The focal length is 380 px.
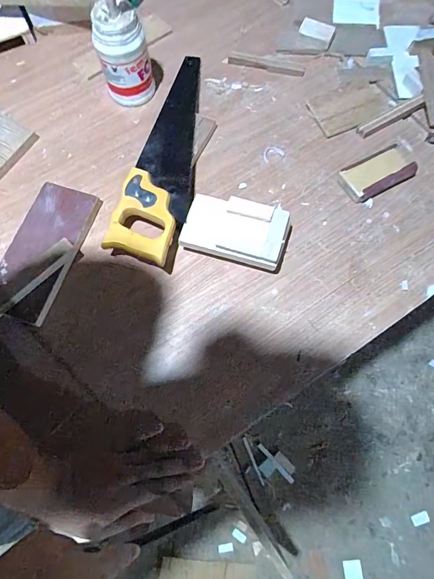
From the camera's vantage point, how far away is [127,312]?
0.531m

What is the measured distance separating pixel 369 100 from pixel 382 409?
89.9cm

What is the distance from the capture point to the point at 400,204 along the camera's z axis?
0.586 metres

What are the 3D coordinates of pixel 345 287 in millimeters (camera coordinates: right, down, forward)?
(182, -3, 539)

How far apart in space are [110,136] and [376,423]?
1.069 metres

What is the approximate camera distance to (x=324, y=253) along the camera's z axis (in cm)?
55.8

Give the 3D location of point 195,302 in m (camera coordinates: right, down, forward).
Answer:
(-0.030, 0.019, 0.535)

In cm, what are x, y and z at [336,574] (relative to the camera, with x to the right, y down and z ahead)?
(32.6, 77.5, 101.0)

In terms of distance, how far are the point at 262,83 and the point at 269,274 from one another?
357mm

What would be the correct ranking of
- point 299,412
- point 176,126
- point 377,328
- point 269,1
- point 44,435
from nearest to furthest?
point 44,435 → point 377,328 → point 176,126 → point 269,1 → point 299,412

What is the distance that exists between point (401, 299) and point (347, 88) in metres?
0.376

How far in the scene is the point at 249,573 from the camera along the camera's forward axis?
101.6 cm

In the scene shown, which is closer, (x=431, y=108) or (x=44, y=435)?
(x=44, y=435)

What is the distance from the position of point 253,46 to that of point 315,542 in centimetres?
120.5

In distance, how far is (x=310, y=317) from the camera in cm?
52.4

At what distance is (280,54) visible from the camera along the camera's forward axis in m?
0.676

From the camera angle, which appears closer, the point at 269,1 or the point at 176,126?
the point at 176,126

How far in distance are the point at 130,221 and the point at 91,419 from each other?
277mm

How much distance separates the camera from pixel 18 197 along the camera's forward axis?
60.0 cm

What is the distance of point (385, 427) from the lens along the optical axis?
1.143m

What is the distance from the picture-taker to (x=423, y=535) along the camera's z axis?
1.043 meters

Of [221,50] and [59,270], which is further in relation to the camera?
[221,50]

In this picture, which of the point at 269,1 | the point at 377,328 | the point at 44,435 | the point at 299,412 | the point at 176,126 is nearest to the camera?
the point at 44,435
